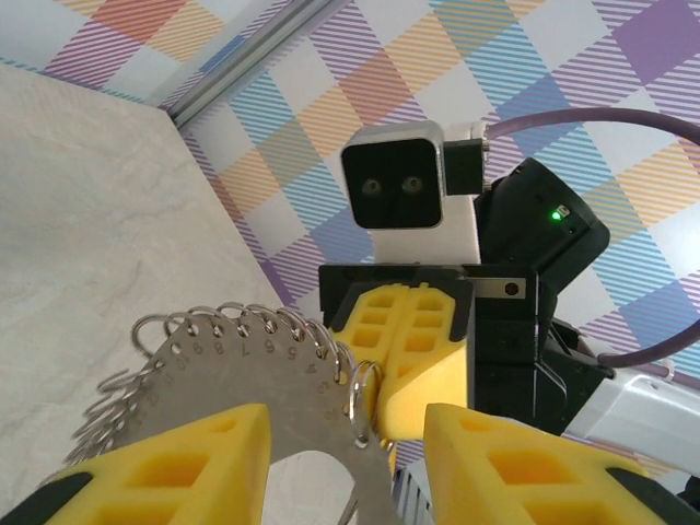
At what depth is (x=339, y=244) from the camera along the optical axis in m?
0.731

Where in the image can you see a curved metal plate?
(235, 366)

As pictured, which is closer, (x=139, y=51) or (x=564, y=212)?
(x=564, y=212)

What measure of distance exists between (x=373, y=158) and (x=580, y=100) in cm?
57.4

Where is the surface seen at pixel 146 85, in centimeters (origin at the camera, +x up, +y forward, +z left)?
(26.8, 64.0, 29.7)

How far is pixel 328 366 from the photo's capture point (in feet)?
0.438

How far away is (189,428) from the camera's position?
0.078m

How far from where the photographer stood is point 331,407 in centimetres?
13.1

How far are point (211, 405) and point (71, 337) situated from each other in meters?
0.261

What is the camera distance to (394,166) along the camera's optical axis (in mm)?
177

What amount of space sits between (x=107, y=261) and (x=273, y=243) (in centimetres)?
35.8

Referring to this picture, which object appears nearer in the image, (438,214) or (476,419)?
(476,419)

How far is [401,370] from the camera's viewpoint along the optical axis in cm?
13.6

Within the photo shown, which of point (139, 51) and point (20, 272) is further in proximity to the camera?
point (139, 51)

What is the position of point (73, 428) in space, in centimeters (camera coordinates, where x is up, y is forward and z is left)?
(-11.9, 30.8, 19.6)

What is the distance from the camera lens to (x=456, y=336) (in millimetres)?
146

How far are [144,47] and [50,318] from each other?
40.5 centimetres

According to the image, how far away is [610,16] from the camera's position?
22.98 inches
